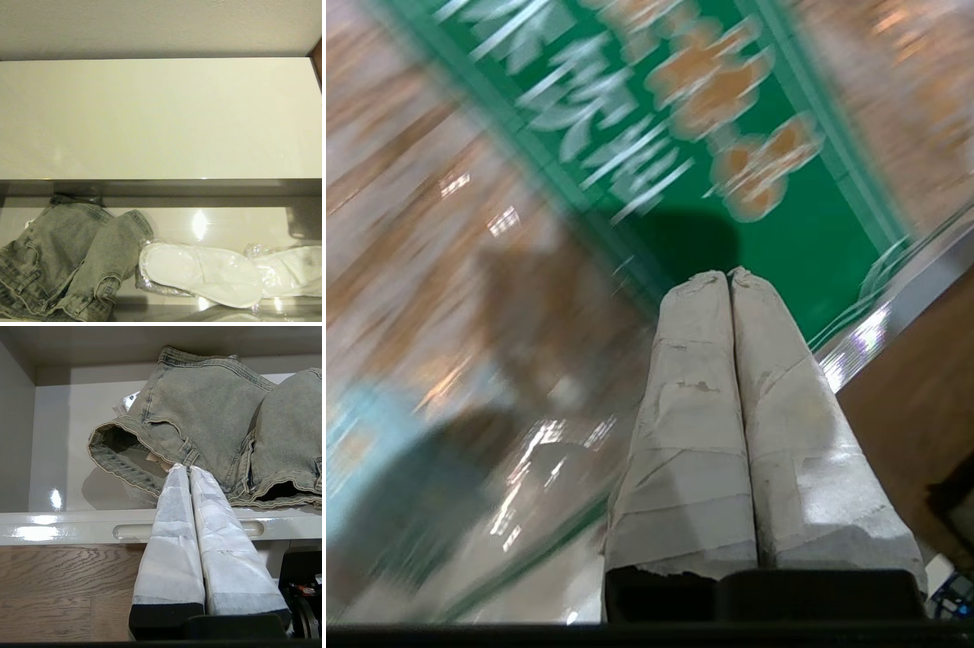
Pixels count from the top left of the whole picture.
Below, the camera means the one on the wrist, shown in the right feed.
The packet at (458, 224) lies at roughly 14 cm from the camera.
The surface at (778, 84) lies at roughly 13 cm from the camera.
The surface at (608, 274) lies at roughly 15 cm from the camera.
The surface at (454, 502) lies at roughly 15 cm from the camera.
